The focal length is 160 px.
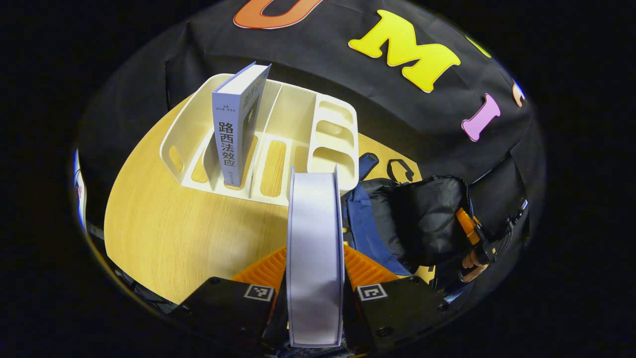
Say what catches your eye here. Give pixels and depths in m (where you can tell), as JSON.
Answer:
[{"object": "bookshelf", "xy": [278, 124], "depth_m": 0.370}, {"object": "desk", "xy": [164, 233]}, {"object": "book", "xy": [315, 258], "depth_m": 0.099}]

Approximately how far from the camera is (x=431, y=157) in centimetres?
62.4

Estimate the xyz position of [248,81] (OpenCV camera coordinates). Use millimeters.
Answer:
(-90, -149, 152)

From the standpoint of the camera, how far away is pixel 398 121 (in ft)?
1.638

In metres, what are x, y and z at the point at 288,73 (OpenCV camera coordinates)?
(-0.092, -0.394, 0.389)

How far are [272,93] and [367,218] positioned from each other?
40.4 centimetres

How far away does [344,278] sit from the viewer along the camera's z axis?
8.5 cm

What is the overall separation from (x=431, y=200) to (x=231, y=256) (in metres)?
0.457

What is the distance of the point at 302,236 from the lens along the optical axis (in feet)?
0.355

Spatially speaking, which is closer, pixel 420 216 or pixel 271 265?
pixel 271 265

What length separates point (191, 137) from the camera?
9.44 inches

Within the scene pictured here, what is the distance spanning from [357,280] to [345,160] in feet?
0.798

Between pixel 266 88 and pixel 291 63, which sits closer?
pixel 266 88

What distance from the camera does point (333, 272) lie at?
92mm

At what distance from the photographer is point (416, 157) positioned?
2.189 feet

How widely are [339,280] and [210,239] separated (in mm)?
263

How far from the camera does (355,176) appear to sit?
0.274 meters

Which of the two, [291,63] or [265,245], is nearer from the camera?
[265,245]
